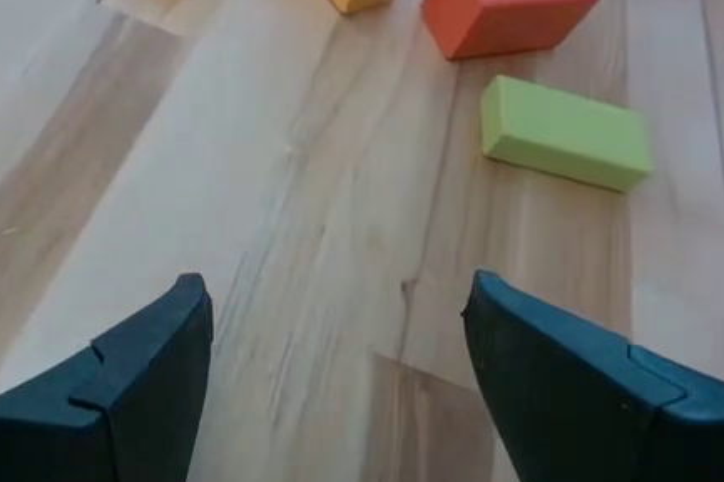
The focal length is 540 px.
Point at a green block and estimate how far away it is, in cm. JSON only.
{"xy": [564, 133], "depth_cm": 19.5}
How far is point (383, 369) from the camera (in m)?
0.155
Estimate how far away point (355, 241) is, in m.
0.173
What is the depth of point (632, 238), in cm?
19.8
